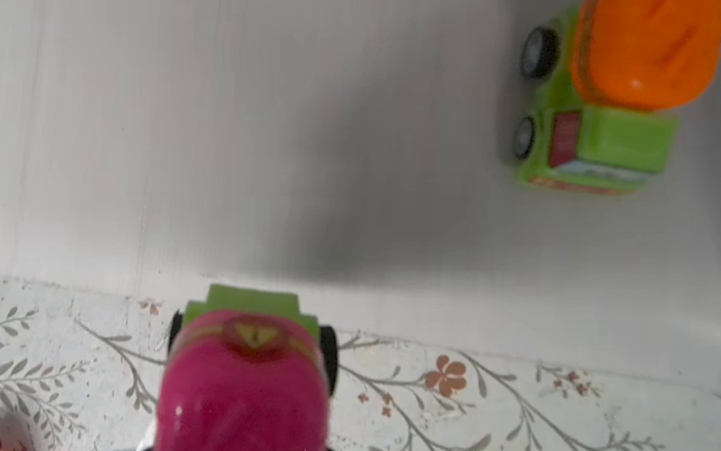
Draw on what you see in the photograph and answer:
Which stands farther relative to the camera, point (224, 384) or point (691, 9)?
point (691, 9)

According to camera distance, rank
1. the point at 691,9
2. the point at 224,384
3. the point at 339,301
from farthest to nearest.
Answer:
the point at 339,301, the point at 691,9, the point at 224,384

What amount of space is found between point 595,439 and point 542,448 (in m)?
0.021

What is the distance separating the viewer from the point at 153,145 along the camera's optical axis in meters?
0.146

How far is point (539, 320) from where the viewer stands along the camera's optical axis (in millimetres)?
166

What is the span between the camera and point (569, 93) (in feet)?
0.464

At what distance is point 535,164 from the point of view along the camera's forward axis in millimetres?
149

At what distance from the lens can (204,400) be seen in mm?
70

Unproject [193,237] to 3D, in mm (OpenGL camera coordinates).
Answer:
(-50, -3, -150)

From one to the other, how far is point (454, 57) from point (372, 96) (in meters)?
0.025

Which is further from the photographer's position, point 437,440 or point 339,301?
point 437,440

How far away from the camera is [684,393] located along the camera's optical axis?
0.805 ft

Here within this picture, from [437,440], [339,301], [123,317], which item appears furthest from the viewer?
[437,440]

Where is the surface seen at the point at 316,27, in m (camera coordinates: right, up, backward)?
(-0.014, 0.054, -0.150)

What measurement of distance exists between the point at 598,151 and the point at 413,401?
0.132m

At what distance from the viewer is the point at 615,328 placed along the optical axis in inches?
6.67

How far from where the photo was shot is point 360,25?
152mm

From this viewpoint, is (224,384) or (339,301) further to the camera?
(339,301)

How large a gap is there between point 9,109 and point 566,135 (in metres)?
0.156

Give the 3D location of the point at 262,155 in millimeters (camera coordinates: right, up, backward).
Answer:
(-30, 19, -150)

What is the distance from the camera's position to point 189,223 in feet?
0.490

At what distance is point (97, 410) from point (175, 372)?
176 millimetres

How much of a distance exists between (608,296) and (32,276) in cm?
16.9
